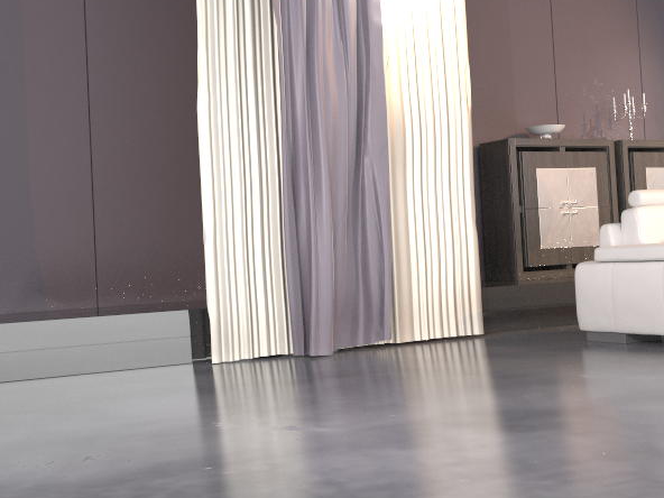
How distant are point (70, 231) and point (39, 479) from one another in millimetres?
3721

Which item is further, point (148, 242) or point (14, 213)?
point (148, 242)

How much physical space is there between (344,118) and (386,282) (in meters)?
0.98

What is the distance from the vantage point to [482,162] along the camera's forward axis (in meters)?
7.83

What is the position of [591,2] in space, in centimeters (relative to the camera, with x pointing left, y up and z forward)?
(-221, 210, 858)

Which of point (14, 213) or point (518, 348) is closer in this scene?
point (518, 348)

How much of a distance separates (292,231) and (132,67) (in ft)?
5.87

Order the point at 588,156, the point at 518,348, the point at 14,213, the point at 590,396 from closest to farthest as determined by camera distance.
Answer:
the point at 590,396 < the point at 518,348 < the point at 14,213 < the point at 588,156

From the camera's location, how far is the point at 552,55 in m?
8.34

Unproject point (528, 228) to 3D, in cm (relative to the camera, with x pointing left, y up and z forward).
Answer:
(-148, 16, 760)

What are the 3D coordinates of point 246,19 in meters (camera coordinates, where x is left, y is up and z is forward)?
(0.49, 1.31, 5.61)

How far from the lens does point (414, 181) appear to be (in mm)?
6168

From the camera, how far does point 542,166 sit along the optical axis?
303 inches

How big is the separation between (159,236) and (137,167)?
474 millimetres

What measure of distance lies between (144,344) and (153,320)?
14cm

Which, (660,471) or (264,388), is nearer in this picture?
(660,471)

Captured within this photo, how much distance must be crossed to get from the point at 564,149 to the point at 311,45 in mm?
2959

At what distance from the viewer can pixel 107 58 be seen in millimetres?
6363

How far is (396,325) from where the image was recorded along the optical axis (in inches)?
238

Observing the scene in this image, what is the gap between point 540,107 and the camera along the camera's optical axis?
8246 millimetres

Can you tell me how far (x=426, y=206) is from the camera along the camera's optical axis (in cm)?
621

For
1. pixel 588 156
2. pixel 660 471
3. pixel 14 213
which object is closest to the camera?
pixel 660 471

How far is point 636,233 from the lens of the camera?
5759 mm
